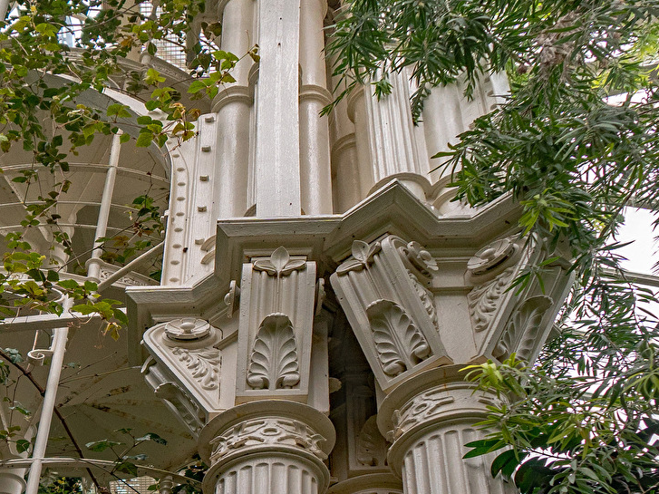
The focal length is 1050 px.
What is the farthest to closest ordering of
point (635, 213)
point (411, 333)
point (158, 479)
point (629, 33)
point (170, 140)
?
point (635, 213), point (170, 140), point (158, 479), point (411, 333), point (629, 33)

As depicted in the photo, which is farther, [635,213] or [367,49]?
[635,213]

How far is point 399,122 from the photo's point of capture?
534 centimetres

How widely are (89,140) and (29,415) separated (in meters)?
1.98

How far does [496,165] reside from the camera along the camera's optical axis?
395cm

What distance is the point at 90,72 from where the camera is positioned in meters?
6.93

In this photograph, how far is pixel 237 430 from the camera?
4338mm

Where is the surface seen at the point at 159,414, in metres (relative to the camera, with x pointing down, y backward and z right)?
(1.13, -7.01, -1.15)

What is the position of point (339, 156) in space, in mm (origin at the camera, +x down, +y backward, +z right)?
(-520, -6097, 49)

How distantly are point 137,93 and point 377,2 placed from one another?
3794mm

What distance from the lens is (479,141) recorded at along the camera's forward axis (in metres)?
3.81

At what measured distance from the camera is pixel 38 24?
6908 millimetres

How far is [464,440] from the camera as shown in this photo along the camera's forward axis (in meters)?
3.94

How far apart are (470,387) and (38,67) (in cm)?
397

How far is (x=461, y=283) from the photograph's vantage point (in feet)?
14.8

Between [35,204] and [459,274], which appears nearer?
[459,274]

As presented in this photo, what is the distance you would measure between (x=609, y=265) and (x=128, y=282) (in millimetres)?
3741

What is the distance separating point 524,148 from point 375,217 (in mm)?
1187

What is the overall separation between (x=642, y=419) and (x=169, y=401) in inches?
78.1

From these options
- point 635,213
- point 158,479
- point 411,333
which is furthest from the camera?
point 635,213

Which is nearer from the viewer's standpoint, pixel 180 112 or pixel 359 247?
pixel 359 247

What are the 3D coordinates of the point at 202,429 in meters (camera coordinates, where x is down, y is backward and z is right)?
(0.78, -4.48, -0.55)

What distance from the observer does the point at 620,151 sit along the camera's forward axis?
11.1ft
